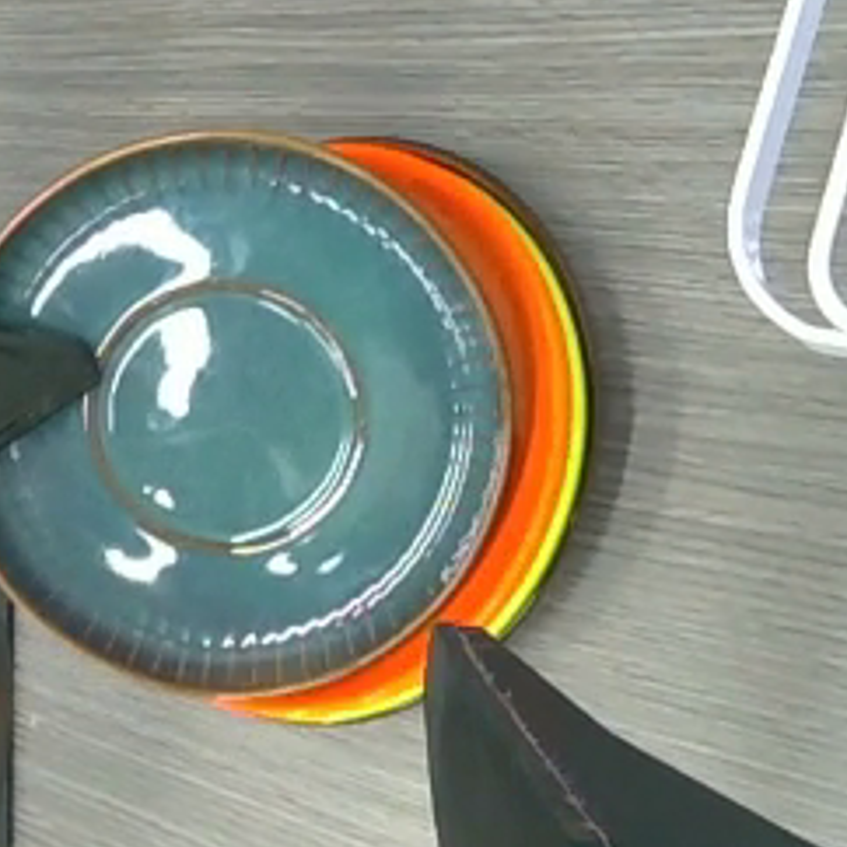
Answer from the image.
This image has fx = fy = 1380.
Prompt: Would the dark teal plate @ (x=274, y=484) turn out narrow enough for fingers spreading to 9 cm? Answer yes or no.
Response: no

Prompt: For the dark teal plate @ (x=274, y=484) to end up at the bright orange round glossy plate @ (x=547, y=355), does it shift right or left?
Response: right

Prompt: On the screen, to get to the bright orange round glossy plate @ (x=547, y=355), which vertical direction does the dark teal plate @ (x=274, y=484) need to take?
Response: up

